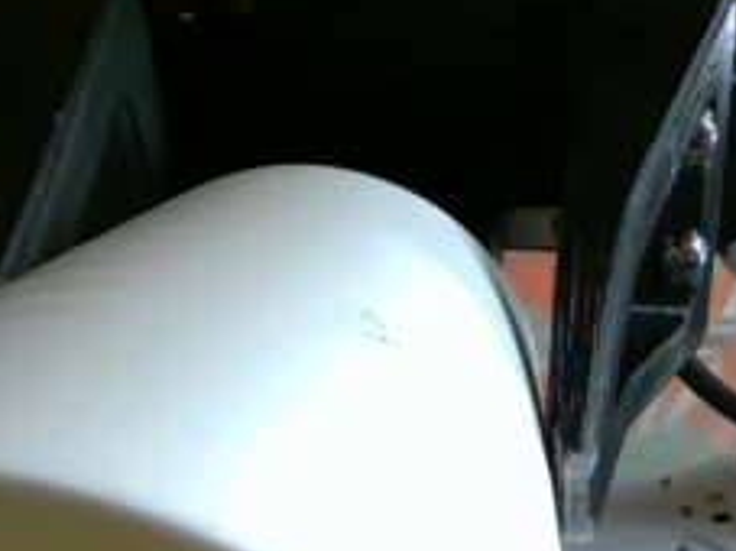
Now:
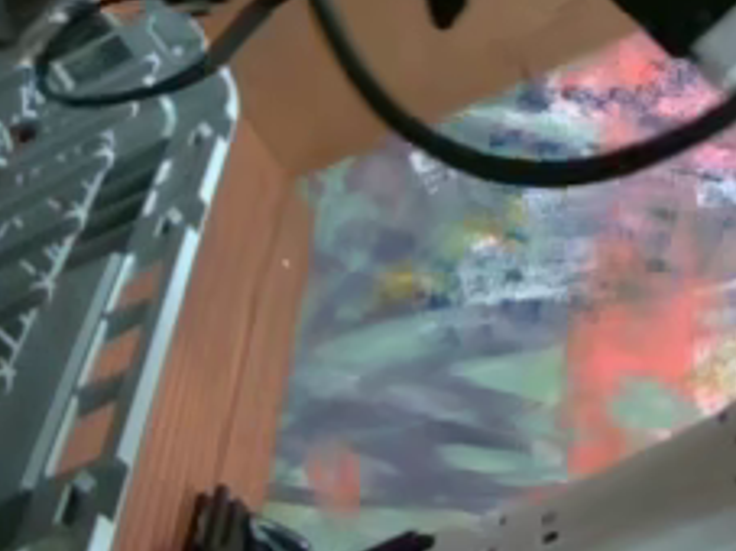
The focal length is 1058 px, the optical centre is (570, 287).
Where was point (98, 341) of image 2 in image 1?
out of view
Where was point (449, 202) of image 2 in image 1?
hidden
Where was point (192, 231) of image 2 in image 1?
hidden
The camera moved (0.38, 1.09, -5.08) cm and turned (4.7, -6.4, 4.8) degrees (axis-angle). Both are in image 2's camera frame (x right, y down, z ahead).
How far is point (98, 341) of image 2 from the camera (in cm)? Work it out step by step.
Match in image 1: out of view, so can't triangulate
Depth by eye ≈ 47.2 cm
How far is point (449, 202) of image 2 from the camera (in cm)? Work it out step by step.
Match in image 1: hidden, so can't triangulate
Depth by eye ≈ 100.5 cm
